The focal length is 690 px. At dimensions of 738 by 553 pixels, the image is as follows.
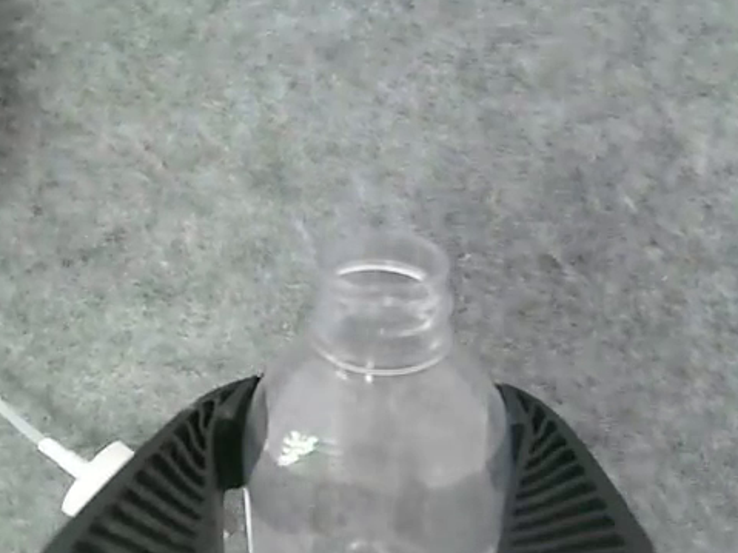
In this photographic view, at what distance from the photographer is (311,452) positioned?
0.112 meters

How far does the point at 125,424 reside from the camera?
0.688ft

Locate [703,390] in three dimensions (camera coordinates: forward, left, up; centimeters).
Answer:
(21.0, -10.1, -3.5)

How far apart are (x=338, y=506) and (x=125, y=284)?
0.437 feet

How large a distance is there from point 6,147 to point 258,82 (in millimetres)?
84

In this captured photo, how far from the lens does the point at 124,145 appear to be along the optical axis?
228 millimetres

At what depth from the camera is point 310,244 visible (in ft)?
0.724

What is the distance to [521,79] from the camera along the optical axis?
0.232 meters

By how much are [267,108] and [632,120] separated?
0.393ft

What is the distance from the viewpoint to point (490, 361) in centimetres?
21.2

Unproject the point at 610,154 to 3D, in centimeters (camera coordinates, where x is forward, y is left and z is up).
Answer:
(22.6, -7.8, 3.9)

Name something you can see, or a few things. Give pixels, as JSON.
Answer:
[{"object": "clear bottle", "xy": [372, 447]}]

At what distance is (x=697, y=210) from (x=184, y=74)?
17.2 cm

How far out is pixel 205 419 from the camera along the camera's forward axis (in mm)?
121

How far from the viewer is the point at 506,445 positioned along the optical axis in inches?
4.55
